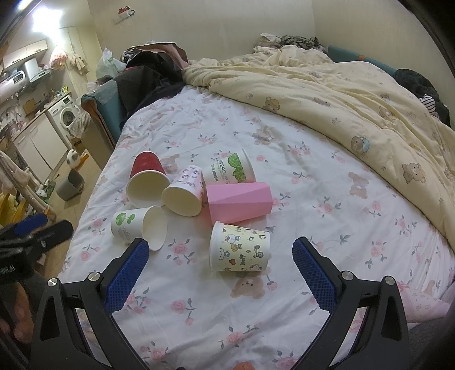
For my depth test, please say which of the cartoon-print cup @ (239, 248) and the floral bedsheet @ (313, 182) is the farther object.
floral bedsheet

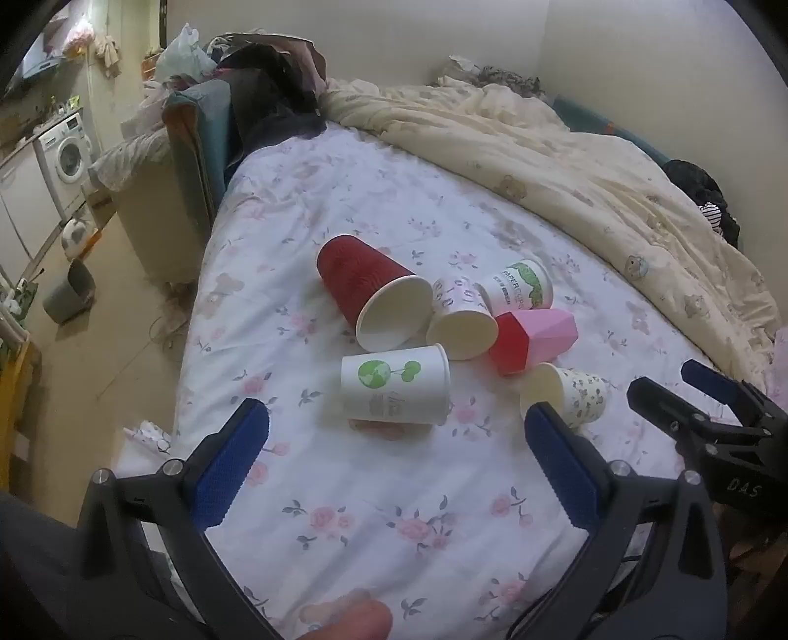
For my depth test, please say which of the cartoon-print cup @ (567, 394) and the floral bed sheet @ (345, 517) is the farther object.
cartoon-print cup

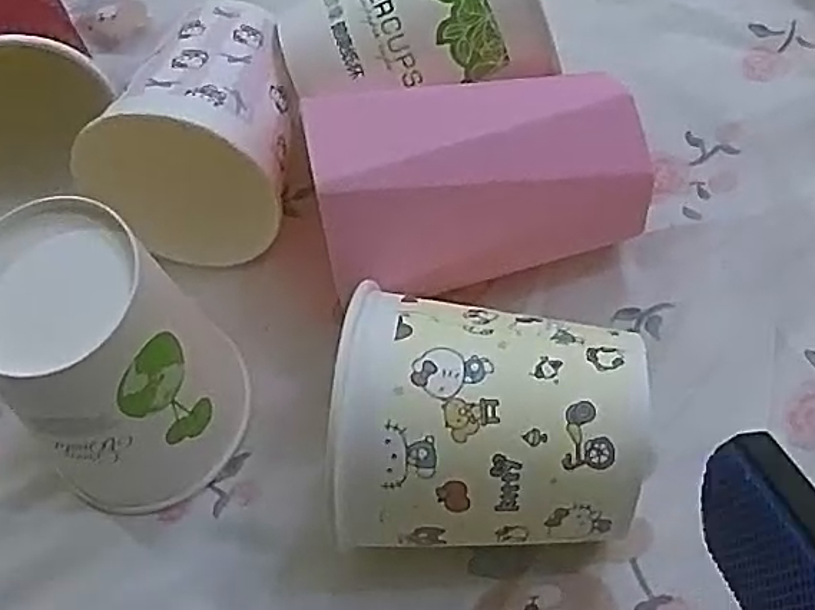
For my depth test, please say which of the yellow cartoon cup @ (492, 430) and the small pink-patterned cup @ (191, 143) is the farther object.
small pink-patterned cup

